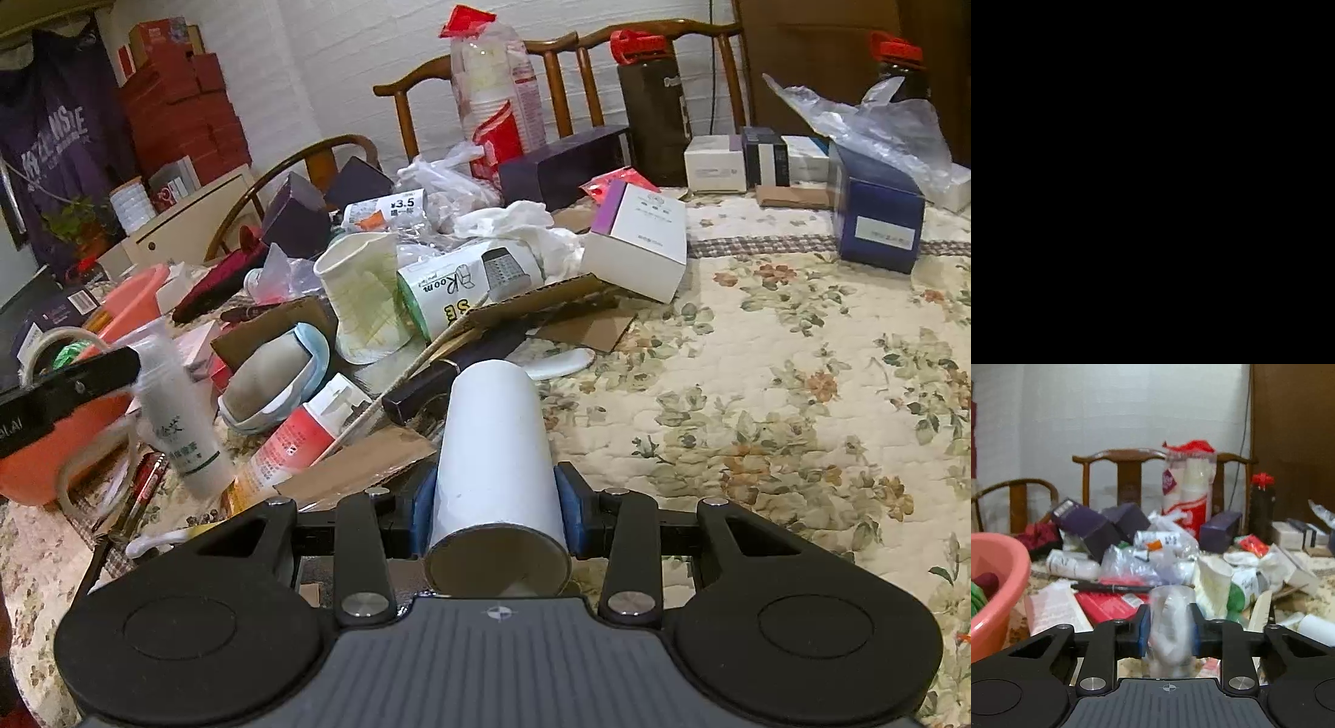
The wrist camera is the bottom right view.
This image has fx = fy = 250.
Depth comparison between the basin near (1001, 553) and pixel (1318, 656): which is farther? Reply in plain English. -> Of the basin near (1001, 553) and pixel (1318, 656), the one sitting further away is the basin near (1001, 553).
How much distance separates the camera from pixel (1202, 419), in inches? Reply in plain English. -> Measured from the camera, pixel (1202, 419) is 53.3 inches away.
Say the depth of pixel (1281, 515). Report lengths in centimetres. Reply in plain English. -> The distance from the camera to pixel (1281, 515) is 123.7 centimetres.
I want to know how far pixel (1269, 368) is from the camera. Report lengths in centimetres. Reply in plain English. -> Looking through the camera, pixel (1269, 368) is about 108.1 centimetres away.
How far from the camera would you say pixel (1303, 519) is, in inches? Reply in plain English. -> Pixel (1303, 519) lies at roughly 41.0 inches from the camera.
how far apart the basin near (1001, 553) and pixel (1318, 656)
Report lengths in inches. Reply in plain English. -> From the basin near (1001, 553) to pixel (1318, 656) it is 14.2 inches.
